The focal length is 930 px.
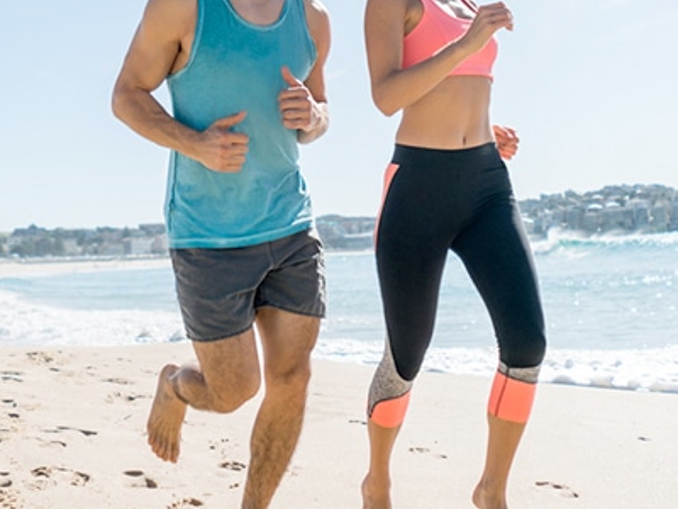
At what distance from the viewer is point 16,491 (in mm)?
3599

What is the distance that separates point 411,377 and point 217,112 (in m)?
1.16

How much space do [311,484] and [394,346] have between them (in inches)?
42.5

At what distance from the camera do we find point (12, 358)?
8.61 meters

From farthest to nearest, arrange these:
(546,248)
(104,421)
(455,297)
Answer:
(546,248) > (455,297) > (104,421)

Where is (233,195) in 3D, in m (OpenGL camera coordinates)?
(-0.34, 0.19, -3.11)

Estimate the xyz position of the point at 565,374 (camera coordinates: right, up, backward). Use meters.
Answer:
(1.98, -1.05, -8.04)

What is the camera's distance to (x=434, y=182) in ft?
10.7

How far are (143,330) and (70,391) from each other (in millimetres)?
8449

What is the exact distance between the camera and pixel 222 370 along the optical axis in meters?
3.20

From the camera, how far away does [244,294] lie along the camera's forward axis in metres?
3.19

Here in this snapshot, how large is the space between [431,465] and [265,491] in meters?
1.51

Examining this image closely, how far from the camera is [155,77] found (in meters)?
3.16

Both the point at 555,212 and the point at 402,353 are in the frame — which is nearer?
the point at 402,353

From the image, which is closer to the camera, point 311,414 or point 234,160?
point 234,160

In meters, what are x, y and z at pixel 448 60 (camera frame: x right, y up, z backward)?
(0.36, 0.64, -3.04)

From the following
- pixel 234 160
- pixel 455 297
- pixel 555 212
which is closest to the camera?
pixel 234 160

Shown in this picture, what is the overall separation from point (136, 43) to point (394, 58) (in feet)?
2.81

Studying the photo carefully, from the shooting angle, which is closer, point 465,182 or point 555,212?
point 465,182

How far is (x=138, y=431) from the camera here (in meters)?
5.09

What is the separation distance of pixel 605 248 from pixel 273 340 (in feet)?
146

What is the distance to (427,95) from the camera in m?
3.31

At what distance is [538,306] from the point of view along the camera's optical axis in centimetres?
319
